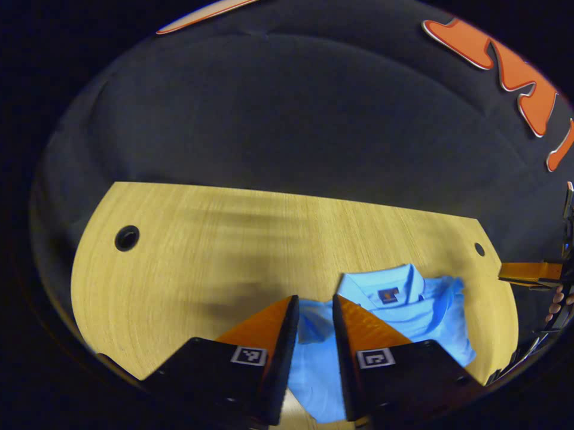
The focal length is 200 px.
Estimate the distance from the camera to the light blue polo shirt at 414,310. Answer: about 21.6 cm
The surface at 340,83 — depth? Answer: about 16.7 cm
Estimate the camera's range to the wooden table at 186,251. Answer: about 25.9 cm
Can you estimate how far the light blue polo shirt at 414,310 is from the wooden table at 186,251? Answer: about 36.8 cm
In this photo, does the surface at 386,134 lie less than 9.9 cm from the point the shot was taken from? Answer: no
